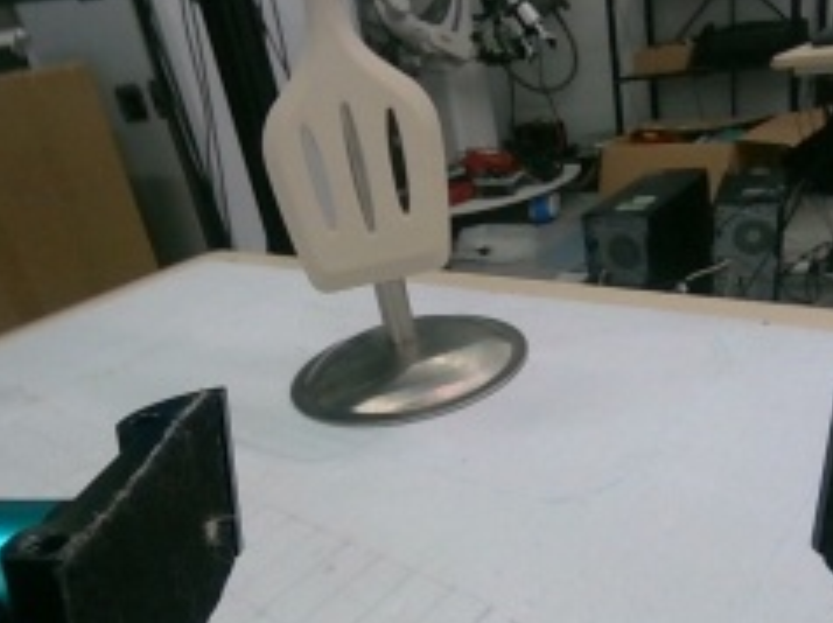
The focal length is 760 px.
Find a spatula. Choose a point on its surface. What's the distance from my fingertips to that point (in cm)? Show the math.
Where the fingertips would meet: pixel (508, 446), depth ≈ 11.2 cm
Spatula: pixel (351, 134), depth ≈ 39.6 cm
Ahead = object depth - fingertip depth = 39.6 - 11.2 = 28.4 cm
Right of the fingertips ≈ -5.9 cm
Down from the fingertips ≈ -14.6 cm
Total distance = √(ahead² + right² + down²) = √(28.4² + (-5.9)² + (-14.6)²) = 32.5 cm
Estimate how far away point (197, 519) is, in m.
0.088
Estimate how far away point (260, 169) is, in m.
1.552
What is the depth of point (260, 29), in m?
1.469
